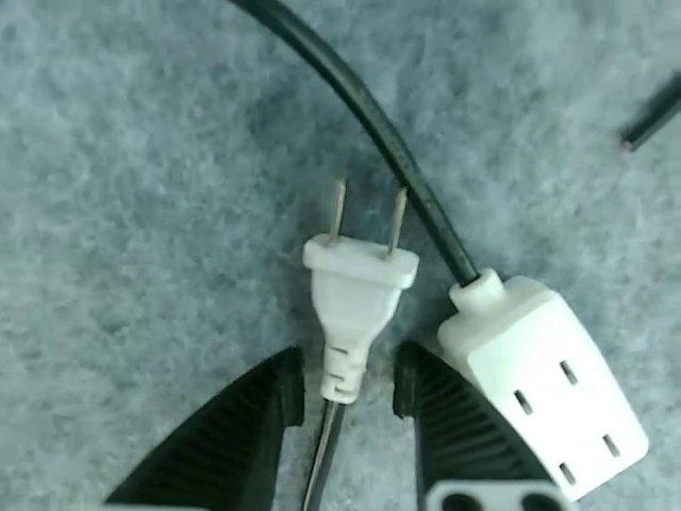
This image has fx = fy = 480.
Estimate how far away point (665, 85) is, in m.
0.105
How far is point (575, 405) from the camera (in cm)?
10.4
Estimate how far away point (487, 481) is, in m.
0.078
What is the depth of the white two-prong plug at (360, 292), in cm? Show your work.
True span ≈ 2.1 cm
Endpoints: (304, 264), (395, 309)
Apparent span = √((395 - 304)² + (309 - 264)²) = 102 px
Distance from the camera = focal length · true span / apparent span = 480 · 2.1 / 102 = 9.9 cm
